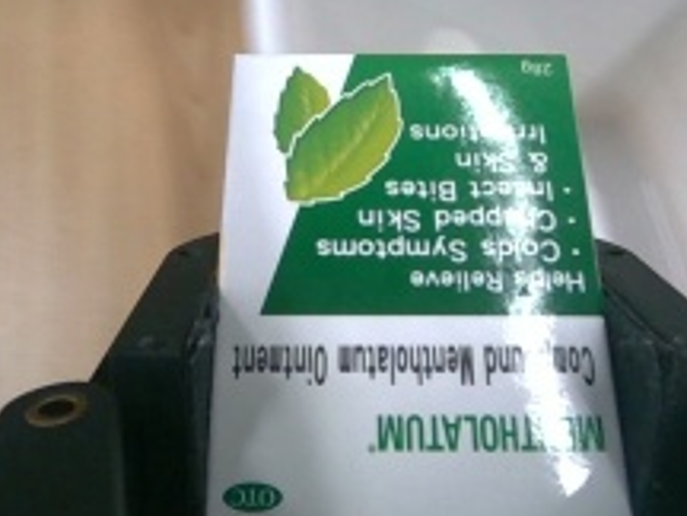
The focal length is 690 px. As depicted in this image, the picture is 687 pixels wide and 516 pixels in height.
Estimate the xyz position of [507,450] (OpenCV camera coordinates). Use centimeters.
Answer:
(2.0, 2.3, 8.5)

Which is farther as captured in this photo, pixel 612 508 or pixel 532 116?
pixel 532 116

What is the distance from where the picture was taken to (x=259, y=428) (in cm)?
8.5

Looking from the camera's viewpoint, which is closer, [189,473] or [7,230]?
[189,473]

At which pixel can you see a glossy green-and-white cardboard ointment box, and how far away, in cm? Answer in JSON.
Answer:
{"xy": [408, 326], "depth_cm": 9.0}

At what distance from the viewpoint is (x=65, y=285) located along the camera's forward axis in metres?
0.29

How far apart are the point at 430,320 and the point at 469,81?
4.2 centimetres

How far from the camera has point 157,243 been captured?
0.987 ft

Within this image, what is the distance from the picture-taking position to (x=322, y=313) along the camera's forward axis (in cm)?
9.0

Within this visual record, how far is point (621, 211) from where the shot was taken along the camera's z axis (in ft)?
1.02

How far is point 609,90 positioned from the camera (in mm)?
301

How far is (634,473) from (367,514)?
0.03 metres

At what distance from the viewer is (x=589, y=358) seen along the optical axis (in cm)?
8.8

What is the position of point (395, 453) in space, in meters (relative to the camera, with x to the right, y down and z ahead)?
(0.006, 0.024, 0.084)

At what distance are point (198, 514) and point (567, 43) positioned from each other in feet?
0.78

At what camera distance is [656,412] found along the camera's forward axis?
3.02 inches

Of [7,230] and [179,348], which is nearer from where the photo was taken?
[179,348]

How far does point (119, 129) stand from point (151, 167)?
0.03m
